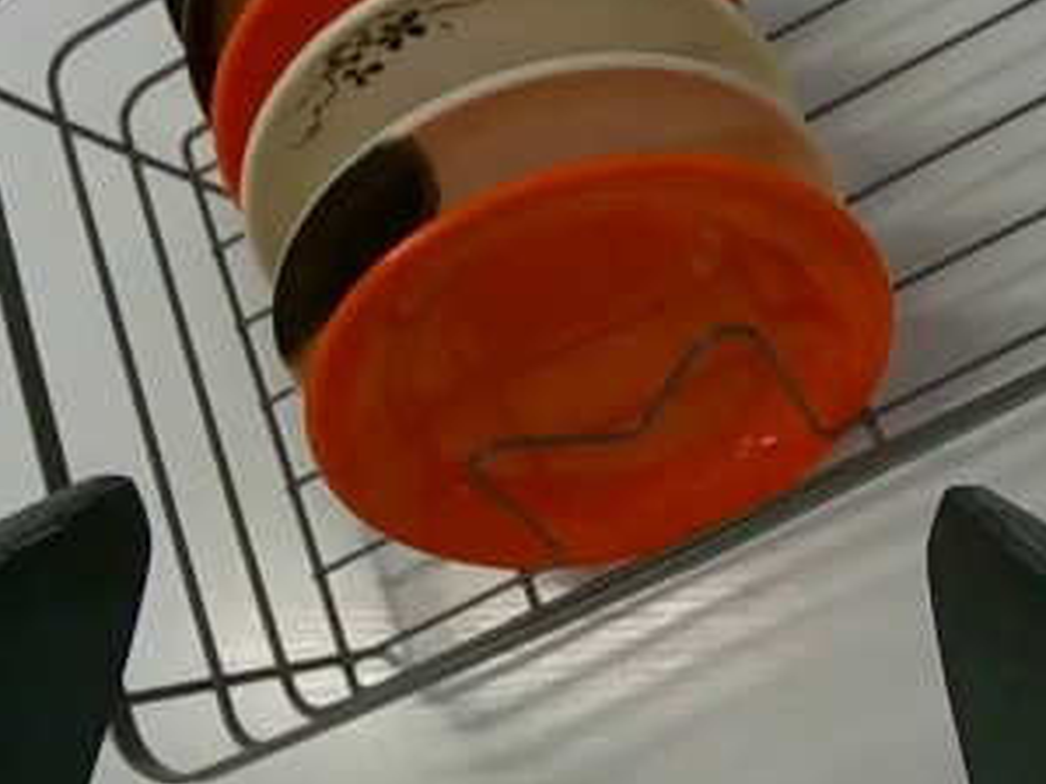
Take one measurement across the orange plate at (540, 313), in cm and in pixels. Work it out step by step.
Real span: about 14.3 cm
Edges: (328, 476), (868, 245)
Apparent span = sqrt((868 - 328)^2 + (476 - 245)^2) = 587 px
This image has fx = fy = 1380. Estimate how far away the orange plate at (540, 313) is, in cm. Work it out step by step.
Distance from the camera = focal length * real span / apparent span = 1380 * 14.3 / 587 = 33.6 cm
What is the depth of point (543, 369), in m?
0.340
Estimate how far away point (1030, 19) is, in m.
0.413
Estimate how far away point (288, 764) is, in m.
0.430
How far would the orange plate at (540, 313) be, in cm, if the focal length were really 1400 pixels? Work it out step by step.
Distance from the camera = focal length * real span / apparent span = 1400 * 14.3 / 587 = 34.1 cm
